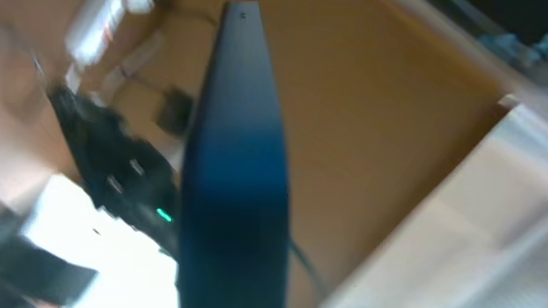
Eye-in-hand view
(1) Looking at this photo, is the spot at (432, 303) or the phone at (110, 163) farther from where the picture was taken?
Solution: the spot at (432, 303)
